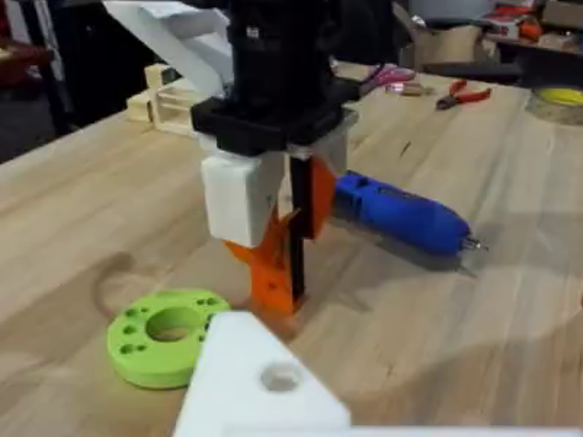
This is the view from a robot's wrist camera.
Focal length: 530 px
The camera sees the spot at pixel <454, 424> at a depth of thirteen inches.
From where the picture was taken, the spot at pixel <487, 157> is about twenty-six inches away.
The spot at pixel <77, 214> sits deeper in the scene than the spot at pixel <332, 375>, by eight inches.
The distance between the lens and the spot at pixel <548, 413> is thirteen inches.
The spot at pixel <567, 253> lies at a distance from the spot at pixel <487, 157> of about eight inches.
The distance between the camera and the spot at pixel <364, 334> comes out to sixteen inches.
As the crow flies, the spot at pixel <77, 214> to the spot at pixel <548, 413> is eighteen inches.
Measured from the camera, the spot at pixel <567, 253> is nineteen inches away.
